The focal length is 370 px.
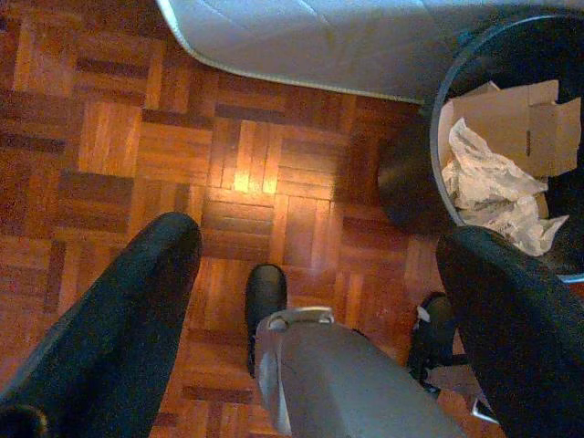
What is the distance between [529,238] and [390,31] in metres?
0.336

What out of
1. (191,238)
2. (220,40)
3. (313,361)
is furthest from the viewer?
(220,40)

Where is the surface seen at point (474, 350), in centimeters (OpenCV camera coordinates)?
(4.2, 3.1, 8.6)

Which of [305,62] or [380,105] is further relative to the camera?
[380,105]

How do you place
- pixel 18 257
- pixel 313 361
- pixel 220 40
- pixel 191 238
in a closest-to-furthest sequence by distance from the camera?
1. pixel 191 238
2. pixel 313 361
3. pixel 220 40
4. pixel 18 257

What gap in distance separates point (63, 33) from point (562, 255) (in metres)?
0.836

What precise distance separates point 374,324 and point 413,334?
7.4 cm

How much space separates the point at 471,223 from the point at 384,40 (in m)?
0.282

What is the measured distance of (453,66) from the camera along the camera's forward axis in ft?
1.310

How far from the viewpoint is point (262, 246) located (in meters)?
0.642

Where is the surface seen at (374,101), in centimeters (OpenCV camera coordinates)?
(14.6, -21.1, 66.1)

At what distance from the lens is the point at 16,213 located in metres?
0.610

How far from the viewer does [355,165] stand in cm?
65.7

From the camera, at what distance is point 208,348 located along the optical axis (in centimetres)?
63.0

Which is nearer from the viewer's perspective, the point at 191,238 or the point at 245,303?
the point at 191,238

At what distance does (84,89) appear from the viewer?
2.032 ft

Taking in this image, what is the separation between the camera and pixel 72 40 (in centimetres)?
61.9

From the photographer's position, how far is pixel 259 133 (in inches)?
25.29

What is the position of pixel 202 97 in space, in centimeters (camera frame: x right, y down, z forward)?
(-15.8, -21.0, 63.3)

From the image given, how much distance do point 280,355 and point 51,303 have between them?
1.694 ft

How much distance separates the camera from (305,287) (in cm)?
64.7

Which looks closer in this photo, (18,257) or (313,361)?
(313,361)

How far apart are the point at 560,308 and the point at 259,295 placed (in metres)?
0.570
